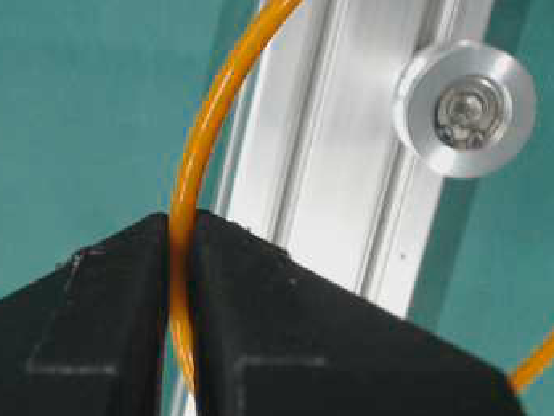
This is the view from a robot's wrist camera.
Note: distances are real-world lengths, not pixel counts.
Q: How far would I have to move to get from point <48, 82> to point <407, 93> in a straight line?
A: 4 inches
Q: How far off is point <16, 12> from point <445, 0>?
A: 5 inches
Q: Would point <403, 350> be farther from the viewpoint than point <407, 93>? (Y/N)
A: N
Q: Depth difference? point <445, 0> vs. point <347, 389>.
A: 8 inches
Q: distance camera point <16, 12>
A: 12 inches
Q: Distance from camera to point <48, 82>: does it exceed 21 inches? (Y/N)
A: N
